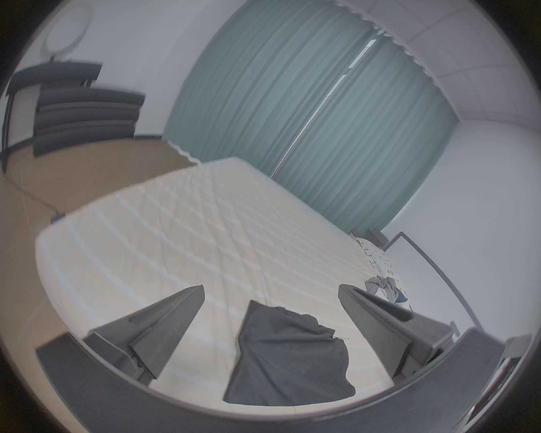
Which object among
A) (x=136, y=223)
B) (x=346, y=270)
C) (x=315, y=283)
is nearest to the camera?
(x=136, y=223)

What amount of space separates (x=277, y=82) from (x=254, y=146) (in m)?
0.77

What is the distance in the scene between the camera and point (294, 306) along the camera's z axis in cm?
38.1

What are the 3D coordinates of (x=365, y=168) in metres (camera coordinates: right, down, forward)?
(1.126, -0.569, 1.484)

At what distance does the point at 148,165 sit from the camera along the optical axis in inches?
43.01

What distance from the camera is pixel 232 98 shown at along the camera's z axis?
135.8 cm

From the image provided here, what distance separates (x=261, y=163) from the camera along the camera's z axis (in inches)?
65.07

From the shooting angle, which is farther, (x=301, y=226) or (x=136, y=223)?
(x=301, y=226)

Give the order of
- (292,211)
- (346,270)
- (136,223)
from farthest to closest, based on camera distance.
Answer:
(292,211) → (346,270) → (136,223)

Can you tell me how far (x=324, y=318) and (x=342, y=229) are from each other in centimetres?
168.2

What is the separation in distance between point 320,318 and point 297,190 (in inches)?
58.91

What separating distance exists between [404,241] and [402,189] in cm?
68.8

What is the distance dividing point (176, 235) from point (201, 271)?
0.12m

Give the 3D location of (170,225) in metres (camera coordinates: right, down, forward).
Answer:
(-0.259, 0.024, 0.337)

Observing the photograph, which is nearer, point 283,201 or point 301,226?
point 301,226

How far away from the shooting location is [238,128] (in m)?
1.51

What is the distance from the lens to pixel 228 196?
0.64 metres

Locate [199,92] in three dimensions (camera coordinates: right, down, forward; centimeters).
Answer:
(-86.0, -151.5, 134.2)

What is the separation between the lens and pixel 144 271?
21.9cm

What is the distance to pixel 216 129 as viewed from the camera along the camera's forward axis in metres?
1.53

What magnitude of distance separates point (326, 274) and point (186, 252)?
0.57 m

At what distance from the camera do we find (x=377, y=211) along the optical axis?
5.503 feet

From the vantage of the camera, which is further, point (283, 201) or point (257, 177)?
point (257, 177)
